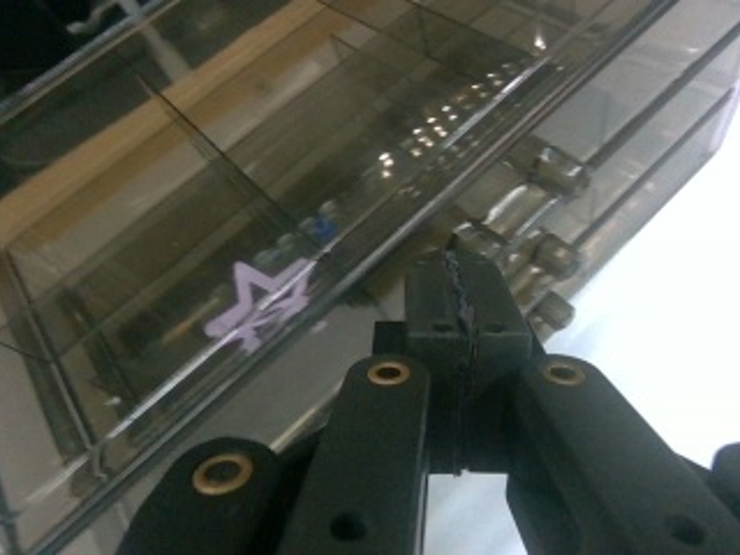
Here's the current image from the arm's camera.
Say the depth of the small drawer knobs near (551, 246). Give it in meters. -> 0.130 m.
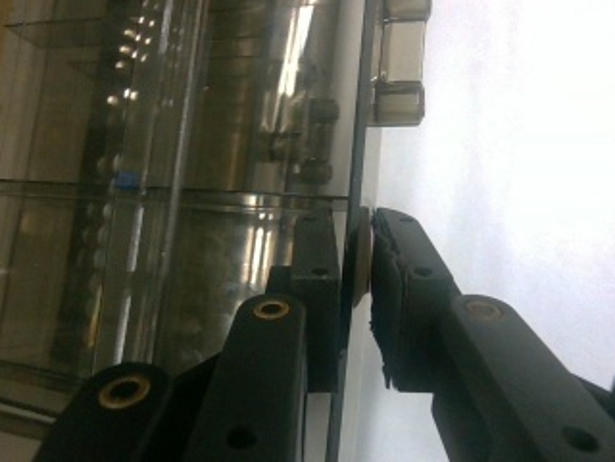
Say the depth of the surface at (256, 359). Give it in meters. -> 0.062 m.
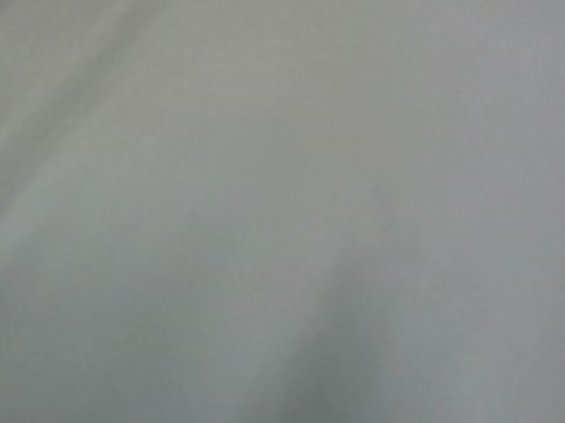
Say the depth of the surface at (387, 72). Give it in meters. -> 0.247 m.
